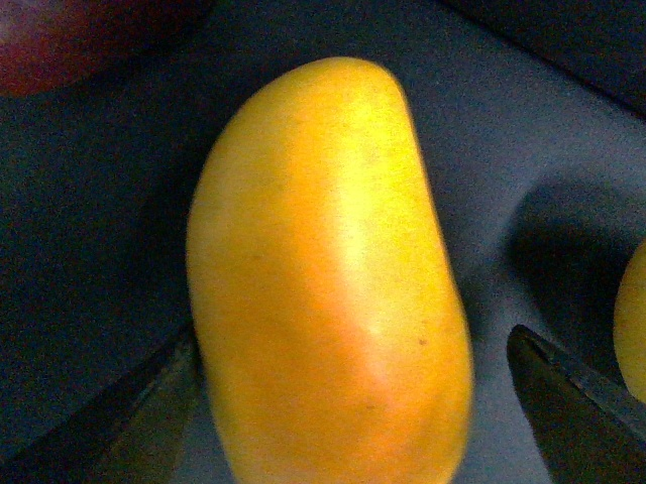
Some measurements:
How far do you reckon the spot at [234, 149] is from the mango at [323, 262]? Roughly 1.1 inches.
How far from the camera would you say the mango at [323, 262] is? The camera is 2.7 inches from the mango at [323, 262].
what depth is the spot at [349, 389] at Depth: 2.8 inches.
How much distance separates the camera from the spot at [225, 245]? It's 3.0 inches away.
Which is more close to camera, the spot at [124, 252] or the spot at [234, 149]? I'd say the spot at [234, 149].
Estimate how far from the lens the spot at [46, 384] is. Approximately 5.0 inches.
